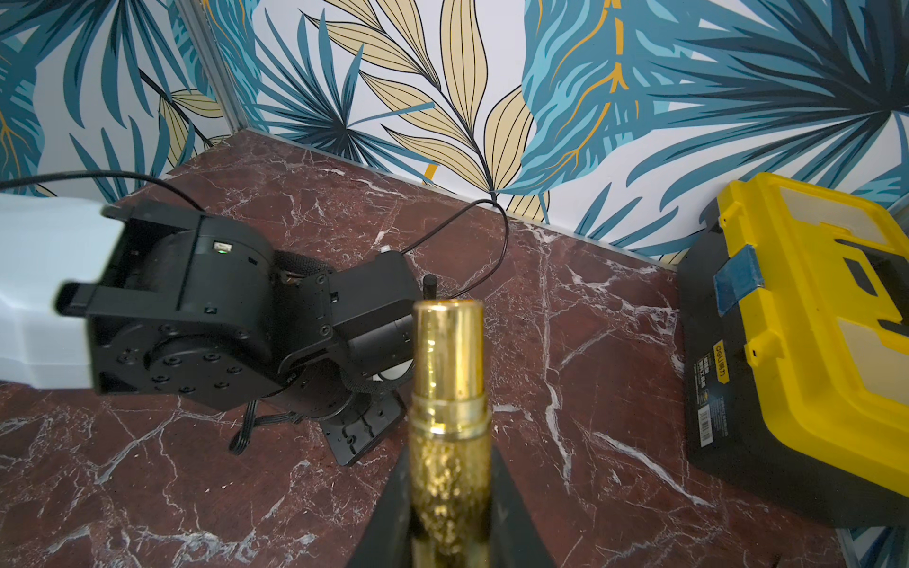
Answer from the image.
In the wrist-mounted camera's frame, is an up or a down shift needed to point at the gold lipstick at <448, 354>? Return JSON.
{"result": "up"}
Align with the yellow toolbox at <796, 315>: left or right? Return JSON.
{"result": "right"}
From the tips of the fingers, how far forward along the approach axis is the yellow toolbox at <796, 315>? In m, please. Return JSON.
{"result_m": 0.186}
